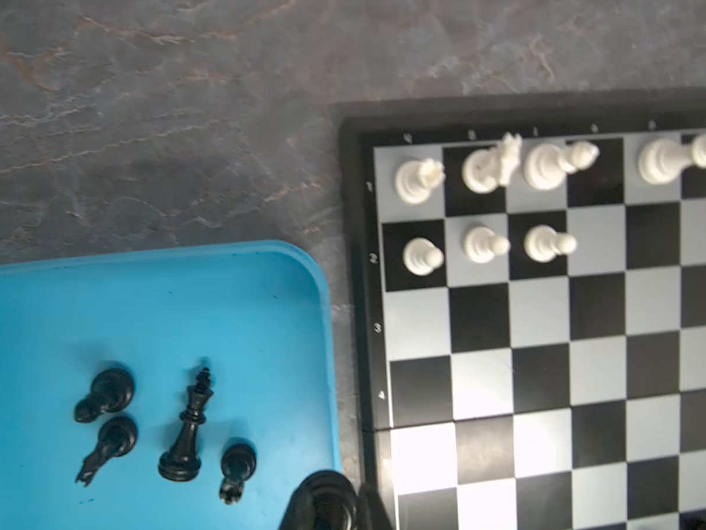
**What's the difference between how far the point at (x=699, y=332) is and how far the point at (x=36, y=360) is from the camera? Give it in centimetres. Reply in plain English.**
It's 3.4 cm farther away.

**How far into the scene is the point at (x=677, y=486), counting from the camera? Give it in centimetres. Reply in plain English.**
Close to 21.9 cm.

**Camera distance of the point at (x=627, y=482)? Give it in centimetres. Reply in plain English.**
21.5 cm.

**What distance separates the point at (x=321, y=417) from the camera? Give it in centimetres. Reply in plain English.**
I'd say 20.3 cm.

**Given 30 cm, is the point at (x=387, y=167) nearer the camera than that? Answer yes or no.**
yes

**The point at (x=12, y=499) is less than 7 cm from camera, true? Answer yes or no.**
no

